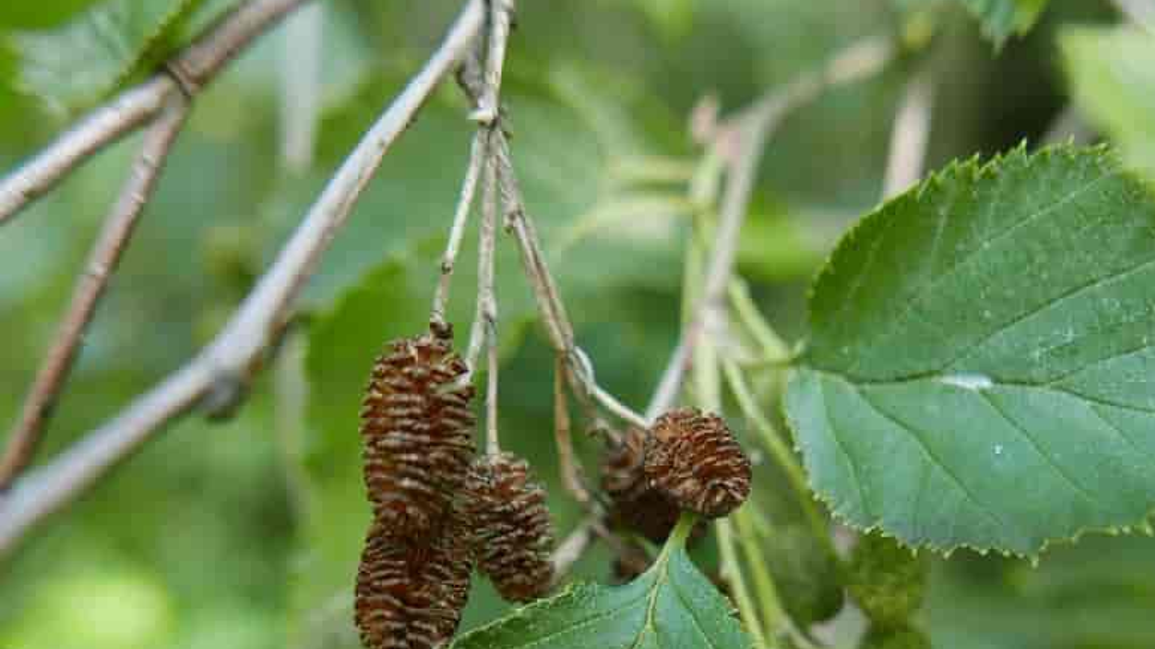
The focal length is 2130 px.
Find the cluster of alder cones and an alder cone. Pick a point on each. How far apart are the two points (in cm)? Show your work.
Cluster of alder cones: at (494, 500), depth ≈ 18.6 cm
Alder cone: at (415, 431), depth ≈ 17.9 cm
Gap in the image plane ≈ 0.8 cm
Depth gap = 18.6 - 17.9 = 0.7 cm
Straight-line distance = √(gap in the image plane² + depth gap²) = √(0.8² + 0.7²) = 1.1 cm
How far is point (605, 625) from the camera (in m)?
0.189
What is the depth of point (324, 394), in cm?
26.6
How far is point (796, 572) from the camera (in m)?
0.202
